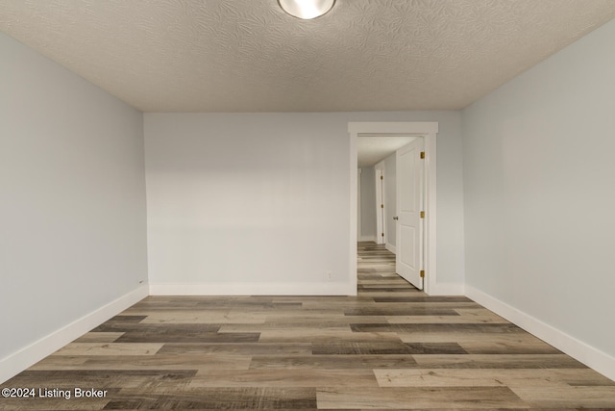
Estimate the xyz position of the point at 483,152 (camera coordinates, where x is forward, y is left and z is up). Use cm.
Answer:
(305, -198, 59)

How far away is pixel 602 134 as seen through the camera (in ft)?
6.03

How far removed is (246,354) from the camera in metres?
2.14

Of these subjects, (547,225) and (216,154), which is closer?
(547,225)

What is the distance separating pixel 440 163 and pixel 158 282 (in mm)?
3945

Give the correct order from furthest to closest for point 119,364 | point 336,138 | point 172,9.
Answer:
1. point 336,138
2. point 119,364
3. point 172,9

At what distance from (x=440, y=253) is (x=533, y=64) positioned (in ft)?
7.10

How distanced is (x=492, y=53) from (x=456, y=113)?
1410 millimetres

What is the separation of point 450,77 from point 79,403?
3699 millimetres

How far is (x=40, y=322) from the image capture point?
6.86 feet

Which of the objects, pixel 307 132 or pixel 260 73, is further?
pixel 307 132

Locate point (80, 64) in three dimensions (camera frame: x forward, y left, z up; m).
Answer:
(2.25, 1.88, 1.17)

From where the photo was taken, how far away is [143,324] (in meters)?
2.67

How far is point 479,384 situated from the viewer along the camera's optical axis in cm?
179

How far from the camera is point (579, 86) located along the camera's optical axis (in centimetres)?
198

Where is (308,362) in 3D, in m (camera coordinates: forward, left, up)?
(2.03, -0.01, -1.17)

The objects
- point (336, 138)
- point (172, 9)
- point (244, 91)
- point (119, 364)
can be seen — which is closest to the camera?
point (172, 9)

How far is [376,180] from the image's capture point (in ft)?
27.3

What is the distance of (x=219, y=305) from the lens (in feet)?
10.4

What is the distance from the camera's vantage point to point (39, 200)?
6.88 ft

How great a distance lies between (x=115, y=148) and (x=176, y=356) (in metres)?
2.25

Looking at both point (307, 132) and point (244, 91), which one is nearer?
point (244, 91)

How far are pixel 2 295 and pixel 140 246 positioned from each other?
155cm
